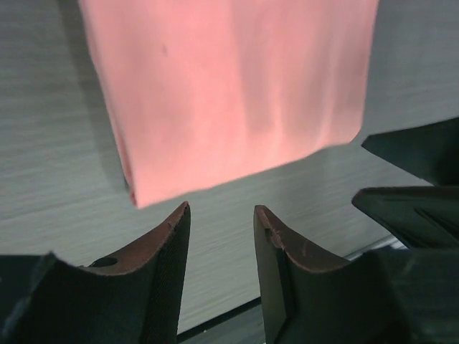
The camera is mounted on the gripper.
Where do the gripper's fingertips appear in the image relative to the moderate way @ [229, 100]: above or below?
below
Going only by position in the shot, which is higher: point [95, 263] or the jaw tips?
the jaw tips
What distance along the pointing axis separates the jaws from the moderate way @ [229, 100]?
9.5 centimetres
